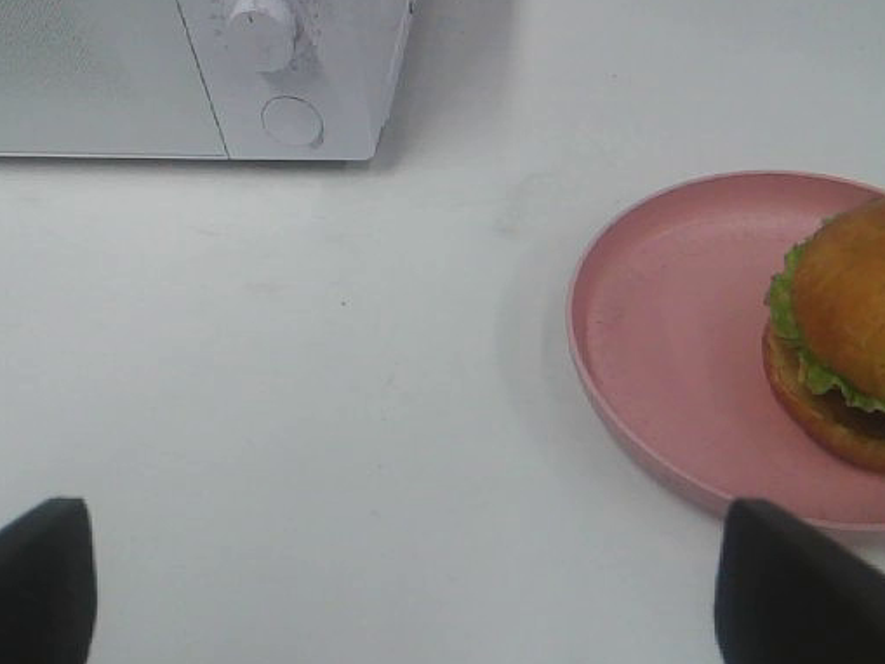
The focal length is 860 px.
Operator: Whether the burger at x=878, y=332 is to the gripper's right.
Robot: yes
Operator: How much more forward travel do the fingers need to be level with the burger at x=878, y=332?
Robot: about 197 mm
